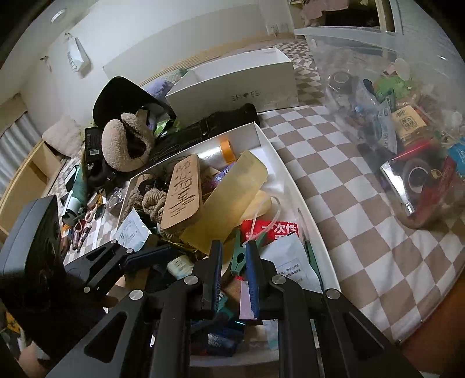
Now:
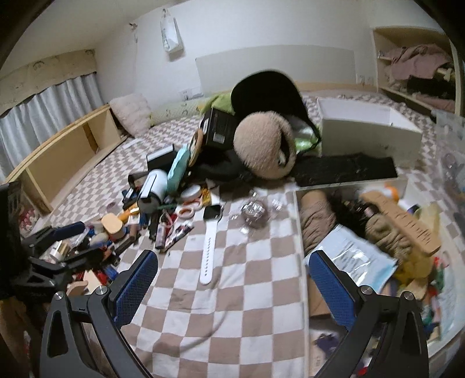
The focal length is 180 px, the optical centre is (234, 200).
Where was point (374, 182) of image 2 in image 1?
[204, 143]
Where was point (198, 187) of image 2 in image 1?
[95, 194]
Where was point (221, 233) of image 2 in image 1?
[101, 226]
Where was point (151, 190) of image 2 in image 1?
[67, 208]
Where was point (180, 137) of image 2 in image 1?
hidden
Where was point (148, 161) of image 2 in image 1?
[66, 185]
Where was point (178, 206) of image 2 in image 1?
[86, 213]
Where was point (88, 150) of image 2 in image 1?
[40, 183]
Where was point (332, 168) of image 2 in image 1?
[180, 140]
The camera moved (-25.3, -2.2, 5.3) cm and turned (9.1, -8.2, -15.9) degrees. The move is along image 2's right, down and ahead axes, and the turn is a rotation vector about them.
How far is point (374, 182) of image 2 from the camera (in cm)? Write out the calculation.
In image 1: (204, 143)
Lens distortion: too large to triangulate
Depth ≈ 26.0 cm
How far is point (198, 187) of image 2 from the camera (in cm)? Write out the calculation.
In image 1: (95, 194)
Lens distortion: too large to triangulate
Depth ≈ 42.7 cm
